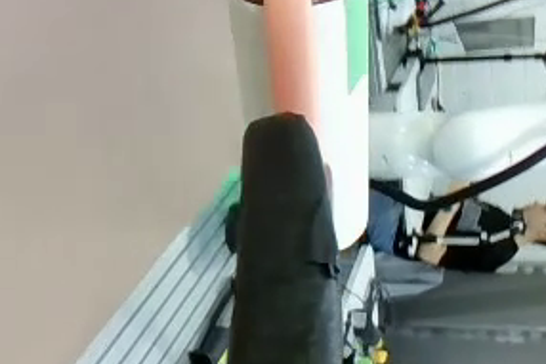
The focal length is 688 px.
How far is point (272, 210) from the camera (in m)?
0.14
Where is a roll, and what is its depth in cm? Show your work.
Location: (302, 65)
Edge pixels: (267, 23), (312, 21)
Size in pixels = √((312 - 267)² + (23 - 21)²) = 45 px
True size ≈ 1.2 cm
Depth = focal length · true size / size in pixels = 688 · 1.2 / 45 = 18.3 cm
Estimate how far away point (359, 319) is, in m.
1.35
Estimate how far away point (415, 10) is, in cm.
229.0
